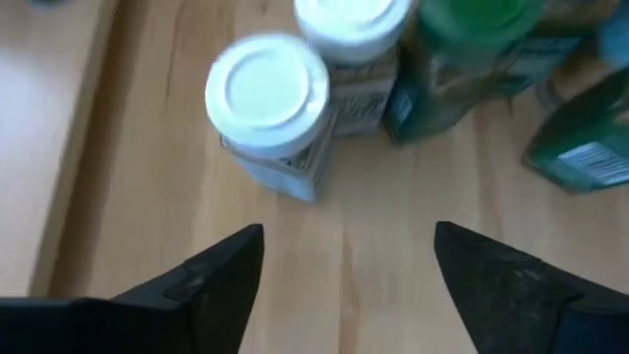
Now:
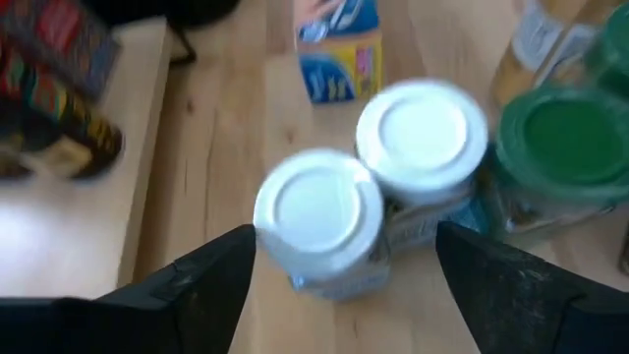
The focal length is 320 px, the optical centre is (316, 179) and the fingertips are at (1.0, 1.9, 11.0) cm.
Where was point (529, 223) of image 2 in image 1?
[449, 82]
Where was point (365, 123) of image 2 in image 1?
out of view
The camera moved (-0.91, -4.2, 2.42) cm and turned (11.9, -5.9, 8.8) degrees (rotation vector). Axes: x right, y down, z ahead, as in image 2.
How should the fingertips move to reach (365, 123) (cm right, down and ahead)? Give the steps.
Match in image 1: out of view, so can't triangulate
Depth ≈ 12.1 cm
Right of the camera = (x - centre x) × depth / focal length = (365 - 316) × 12.1 / 320 = 1.9 cm
Down from the camera = (y - centre y) × depth / focal length = (123 - 179) × 12.1 / 320 = -2.1 cm
From the fingertips = (right, down, depth) - fingertips = (1.9, -2.1, 12.1) - (1.0, 1.9, 11.0) = (0.9, -4.0, 1.1) cm
Between the fingers? no
